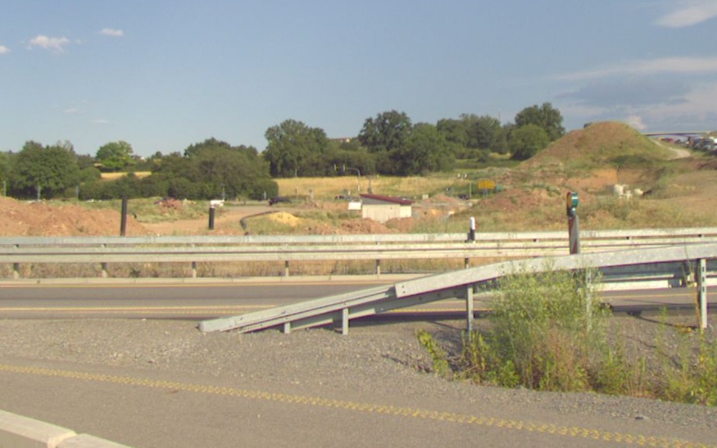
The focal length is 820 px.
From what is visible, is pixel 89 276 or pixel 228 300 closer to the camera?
pixel 228 300

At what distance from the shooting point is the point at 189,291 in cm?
1535

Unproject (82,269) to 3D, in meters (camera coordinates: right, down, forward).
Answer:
(-7.14, 1.14, 20.95)

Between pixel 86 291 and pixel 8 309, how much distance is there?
3547 mm

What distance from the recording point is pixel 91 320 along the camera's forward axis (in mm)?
10385

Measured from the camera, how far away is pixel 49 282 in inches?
656

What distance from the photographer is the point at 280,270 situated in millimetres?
19536

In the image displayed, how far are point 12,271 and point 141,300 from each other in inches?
341

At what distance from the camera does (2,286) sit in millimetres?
16681

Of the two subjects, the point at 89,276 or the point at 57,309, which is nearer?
the point at 57,309

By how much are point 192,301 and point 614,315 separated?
715 centimetres

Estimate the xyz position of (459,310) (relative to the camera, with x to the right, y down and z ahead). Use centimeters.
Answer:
(132, 111, 1094)

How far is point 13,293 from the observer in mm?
15141

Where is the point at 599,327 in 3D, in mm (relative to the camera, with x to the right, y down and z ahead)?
(2384, 991, 8235)

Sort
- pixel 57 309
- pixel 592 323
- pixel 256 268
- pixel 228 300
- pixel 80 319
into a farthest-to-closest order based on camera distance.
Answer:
1. pixel 256 268
2. pixel 228 300
3. pixel 57 309
4. pixel 80 319
5. pixel 592 323

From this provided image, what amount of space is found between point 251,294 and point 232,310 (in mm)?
3244

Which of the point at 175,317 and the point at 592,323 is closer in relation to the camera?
the point at 592,323

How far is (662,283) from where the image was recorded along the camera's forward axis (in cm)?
974

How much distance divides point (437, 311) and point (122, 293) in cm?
657

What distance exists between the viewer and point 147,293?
581 inches

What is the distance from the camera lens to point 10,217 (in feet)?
180

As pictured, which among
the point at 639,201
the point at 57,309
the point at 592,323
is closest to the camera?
the point at 592,323

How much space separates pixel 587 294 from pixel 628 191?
38.4m
